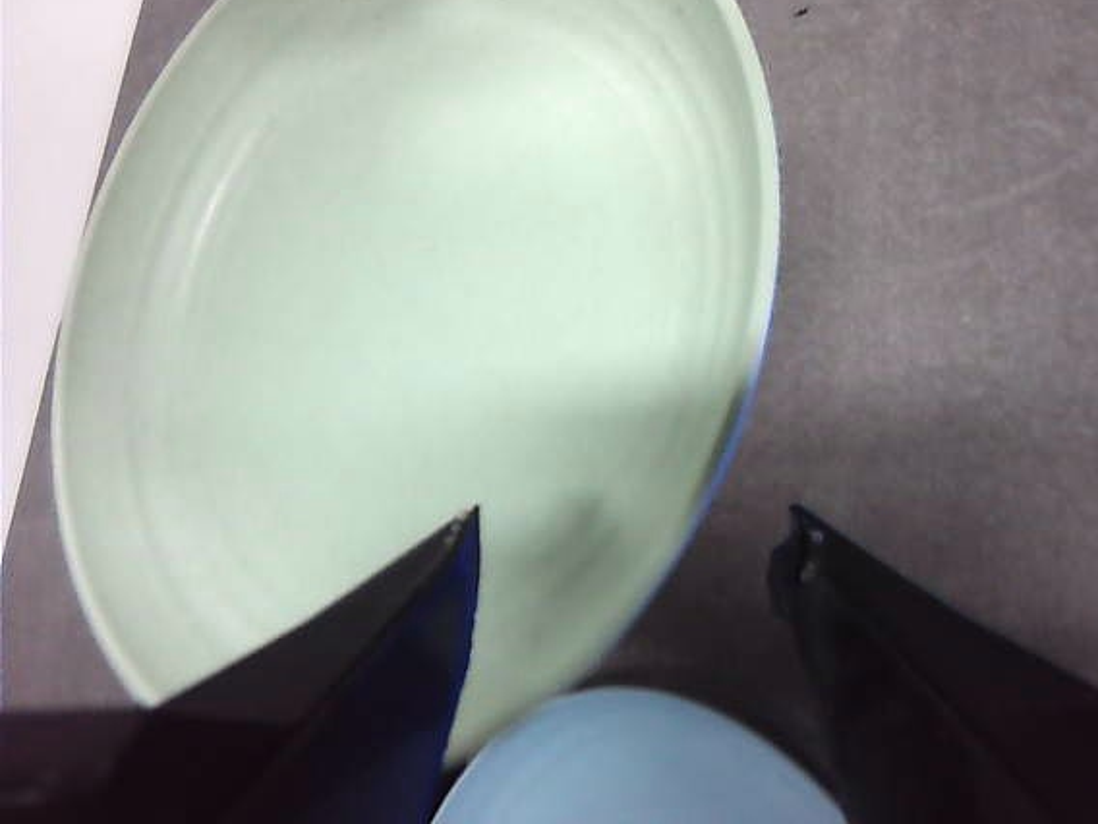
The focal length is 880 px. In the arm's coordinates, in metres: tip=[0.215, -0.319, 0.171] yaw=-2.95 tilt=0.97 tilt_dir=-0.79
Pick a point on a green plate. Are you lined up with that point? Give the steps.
Green plate: at (432, 252)
Where the gripper would land, going straight down: (1016, 646)
Error right in the image ≈ -0.085 m
Error up in the image ≈ 0.093 m
Image right, in the arm's axes = (cos(yaw), sin(yaw)) = (cos(-2.95), sin(-2.95)) = (-0.982, -0.190)
Image up, in the arm's axes = (-sin(yaw), cos(yaw)) = (0.190, -0.982)
Move = error right × image right + error up × image up = -0.085 × (-0.982, -0.190) + 0.093 × (0.190, -0.982) = (0.101, -0.075) m
New position = tip + move = (0.215, -0.319) + (0.101, -0.075) = (0.316, -0.394) m
Distance to move = √(0.101² + (-0.075)²) = 0.126 m
Lined up (within 0.02 m)? 0.126 ≥ 0.02, so no
